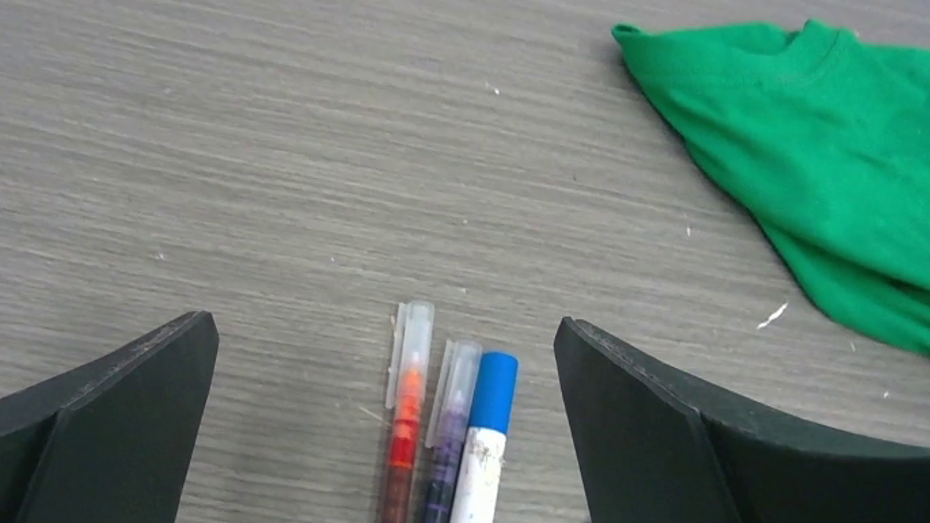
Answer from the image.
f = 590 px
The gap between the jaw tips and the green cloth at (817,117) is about 304 mm.
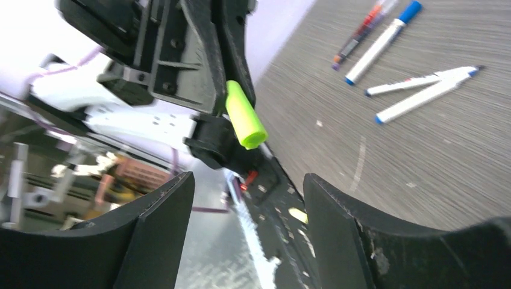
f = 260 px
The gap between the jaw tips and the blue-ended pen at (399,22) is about 375 mm.
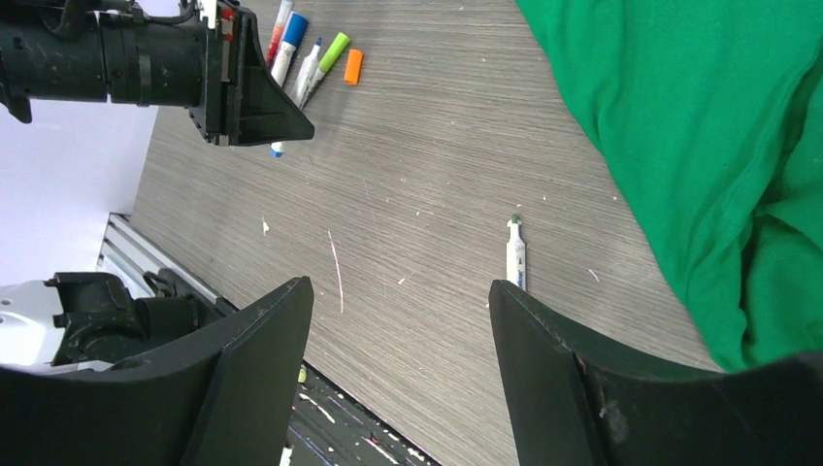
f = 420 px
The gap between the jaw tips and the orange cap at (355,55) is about 311 mm.
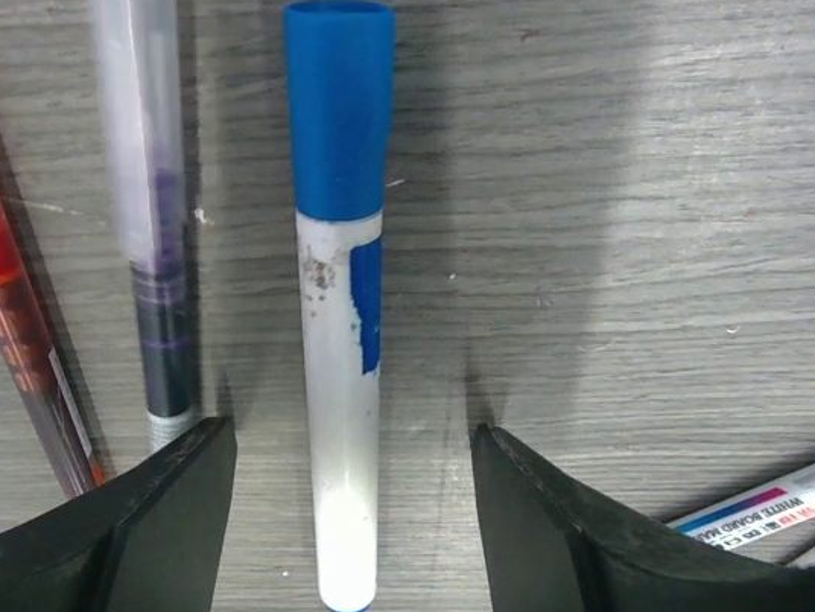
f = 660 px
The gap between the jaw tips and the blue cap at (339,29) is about 87 mm.
